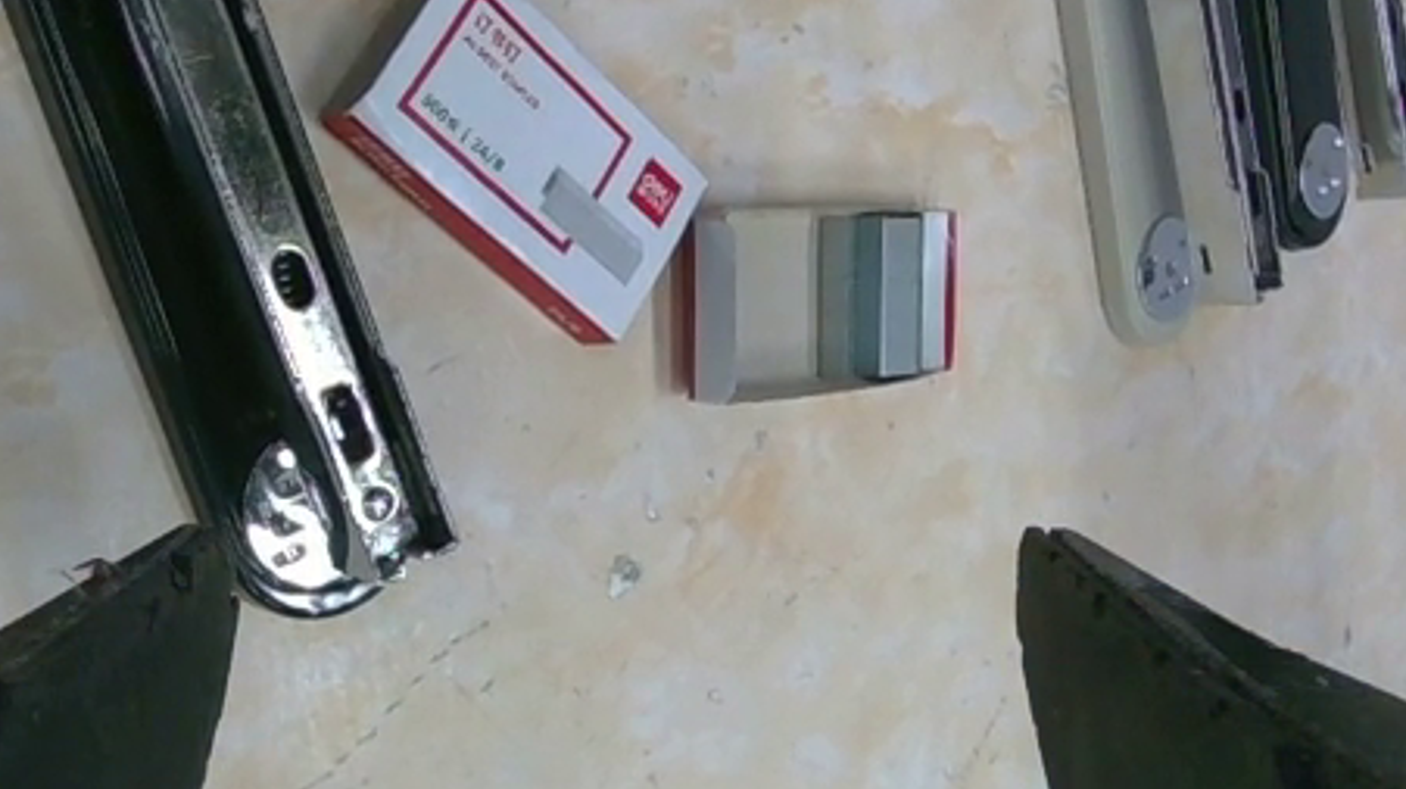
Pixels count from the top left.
Question: How far does the red-and-white box at x=469, y=107 extend at its longest in centimeters? A rough figure will do. Digits only.
Answer: 7

Question: From where this photo was taken, how far away is the red-and-white box at x=469, y=107 in centimeters? A rough figure will do. Digits only.
Answer: 23

Question: 2.6 centimeters of clearance, enough for the red-and-white box at x=469, y=107? Write 1 for yes and 0 for no.
Answer: 0

